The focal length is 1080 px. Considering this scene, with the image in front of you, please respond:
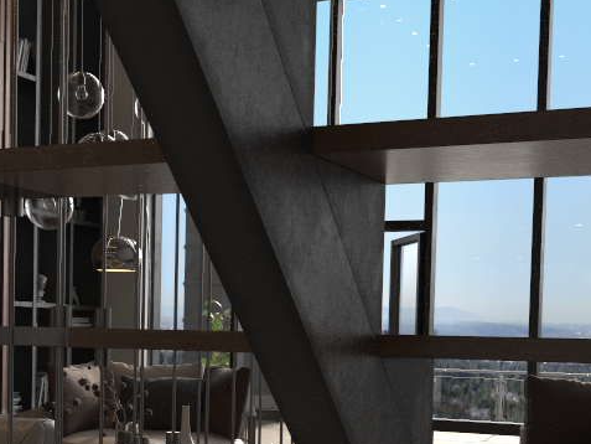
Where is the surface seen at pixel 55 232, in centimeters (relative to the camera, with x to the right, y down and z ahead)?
(-210, 9, 947)

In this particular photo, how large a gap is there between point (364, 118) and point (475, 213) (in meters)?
1.24

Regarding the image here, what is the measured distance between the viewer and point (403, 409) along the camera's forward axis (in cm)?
148

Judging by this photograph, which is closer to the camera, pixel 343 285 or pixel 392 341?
pixel 343 285

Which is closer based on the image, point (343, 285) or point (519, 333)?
point (343, 285)

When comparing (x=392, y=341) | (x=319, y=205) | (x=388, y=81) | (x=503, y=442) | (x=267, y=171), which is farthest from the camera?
(x=388, y=81)

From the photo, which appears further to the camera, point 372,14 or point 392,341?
point 372,14

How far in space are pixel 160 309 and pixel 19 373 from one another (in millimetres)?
1515

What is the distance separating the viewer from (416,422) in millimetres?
1533

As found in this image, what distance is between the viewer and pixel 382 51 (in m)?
9.23

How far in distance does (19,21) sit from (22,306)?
7.69ft

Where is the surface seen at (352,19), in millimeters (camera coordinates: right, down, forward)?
(462, -1643, 9362)

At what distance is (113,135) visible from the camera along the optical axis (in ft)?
19.4

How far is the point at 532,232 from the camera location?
8451 millimetres

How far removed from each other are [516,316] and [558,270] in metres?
0.47

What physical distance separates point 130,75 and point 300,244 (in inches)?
10.7

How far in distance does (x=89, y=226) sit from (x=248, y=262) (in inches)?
344

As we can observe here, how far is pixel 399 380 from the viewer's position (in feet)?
4.80

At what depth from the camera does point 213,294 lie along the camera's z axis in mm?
9623

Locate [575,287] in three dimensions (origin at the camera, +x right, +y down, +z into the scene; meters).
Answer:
(2.12, 0.50, 8.38)

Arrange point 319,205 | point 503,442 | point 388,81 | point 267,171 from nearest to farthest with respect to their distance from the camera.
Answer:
1. point 267,171
2. point 319,205
3. point 503,442
4. point 388,81

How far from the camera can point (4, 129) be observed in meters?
8.42

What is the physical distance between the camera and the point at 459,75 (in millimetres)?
8939
